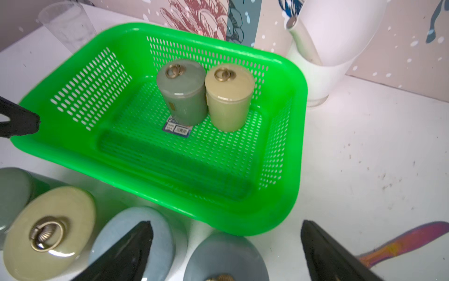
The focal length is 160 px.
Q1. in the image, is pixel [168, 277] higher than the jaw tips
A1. No.

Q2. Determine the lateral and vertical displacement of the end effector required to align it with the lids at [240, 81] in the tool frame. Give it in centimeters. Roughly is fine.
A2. Right: 2 centimeters, up: 5 centimeters.

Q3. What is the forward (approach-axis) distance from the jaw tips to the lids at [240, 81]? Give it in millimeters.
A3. 194 millimeters.

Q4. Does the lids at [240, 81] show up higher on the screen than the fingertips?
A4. Yes.

